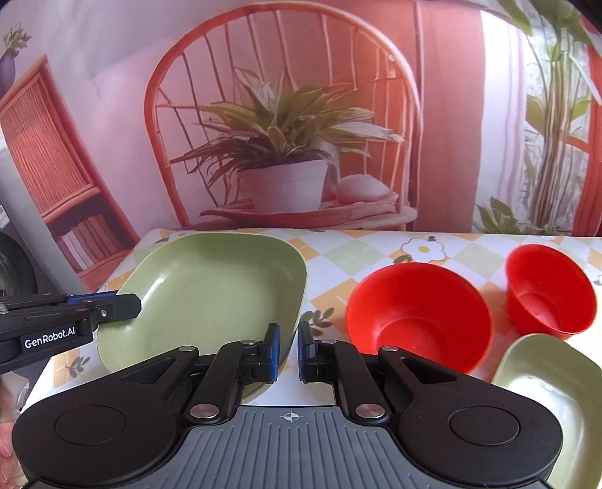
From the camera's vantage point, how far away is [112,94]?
31.8 cm

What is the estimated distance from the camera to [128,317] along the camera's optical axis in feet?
0.572

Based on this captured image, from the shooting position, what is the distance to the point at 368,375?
7.2cm

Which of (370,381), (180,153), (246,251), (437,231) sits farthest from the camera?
(437,231)

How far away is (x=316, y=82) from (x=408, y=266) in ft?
0.903

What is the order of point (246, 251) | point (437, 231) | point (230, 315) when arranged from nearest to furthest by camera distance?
1. point (230, 315)
2. point (246, 251)
3. point (437, 231)

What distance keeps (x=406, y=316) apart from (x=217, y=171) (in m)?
0.362

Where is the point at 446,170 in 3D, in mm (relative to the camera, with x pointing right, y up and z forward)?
(267, 154, 400)

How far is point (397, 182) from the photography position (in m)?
0.433

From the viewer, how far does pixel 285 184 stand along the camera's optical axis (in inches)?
17.82

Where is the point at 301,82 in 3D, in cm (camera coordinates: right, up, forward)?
(2.0, 24.8, 33.0)

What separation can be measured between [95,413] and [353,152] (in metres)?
0.439

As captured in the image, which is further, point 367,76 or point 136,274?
point 367,76

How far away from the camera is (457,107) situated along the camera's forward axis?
0.320 metres

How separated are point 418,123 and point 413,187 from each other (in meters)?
0.116

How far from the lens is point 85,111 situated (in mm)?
330

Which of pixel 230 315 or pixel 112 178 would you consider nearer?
pixel 230 315

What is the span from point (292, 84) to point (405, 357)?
0.375 m

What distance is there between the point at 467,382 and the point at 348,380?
0.034 m

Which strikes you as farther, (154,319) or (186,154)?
(186,154)

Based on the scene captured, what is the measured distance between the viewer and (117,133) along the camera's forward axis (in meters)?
0.370

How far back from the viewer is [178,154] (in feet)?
1.346

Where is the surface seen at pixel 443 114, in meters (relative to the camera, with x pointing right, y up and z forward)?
(0.236, 0.225, 0.335)
